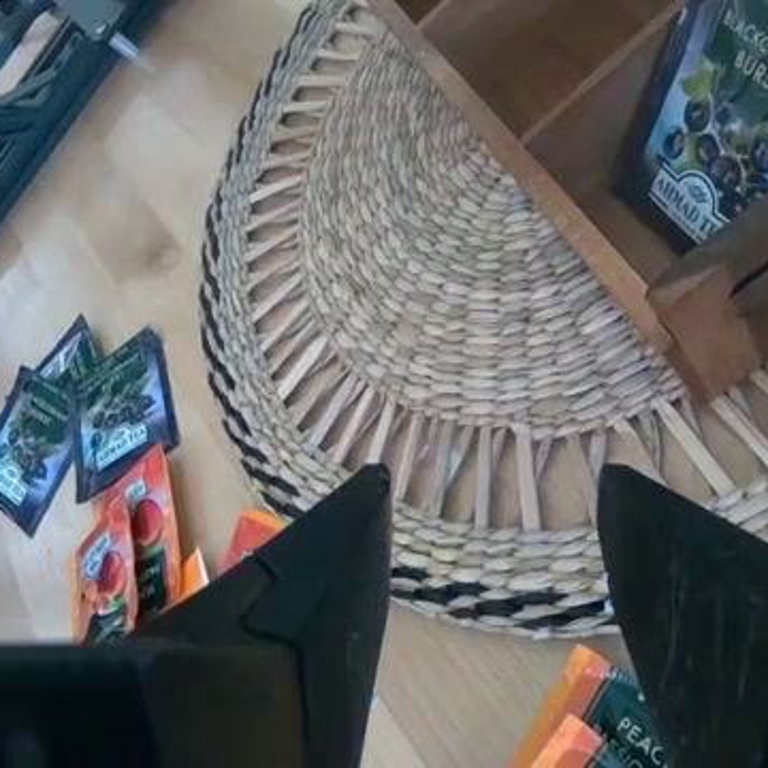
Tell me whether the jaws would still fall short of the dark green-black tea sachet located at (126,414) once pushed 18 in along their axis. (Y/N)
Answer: N
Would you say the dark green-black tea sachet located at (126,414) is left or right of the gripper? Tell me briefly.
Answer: The dark green-black tea sachet located at (126,414)? left.
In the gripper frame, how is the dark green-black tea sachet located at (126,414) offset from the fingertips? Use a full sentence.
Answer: Move 6.7 in to the left, 3.2 in down and 8.9 in forward.
